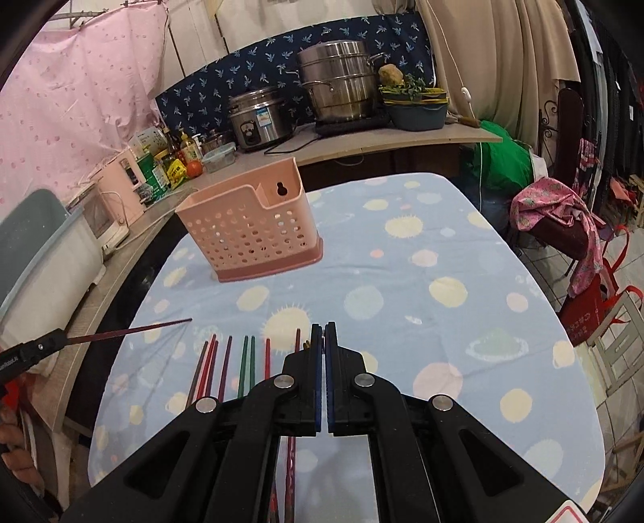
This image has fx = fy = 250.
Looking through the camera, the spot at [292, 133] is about 96.9 cm away.
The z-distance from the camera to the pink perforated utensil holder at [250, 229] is 32.8 cm.
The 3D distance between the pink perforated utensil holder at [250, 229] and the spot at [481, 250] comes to 32.6 cm.
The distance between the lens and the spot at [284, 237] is 34.3 cm.
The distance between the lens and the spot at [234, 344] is 29.8 cm.
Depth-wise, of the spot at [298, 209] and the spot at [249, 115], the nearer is the spot at [298, 209].
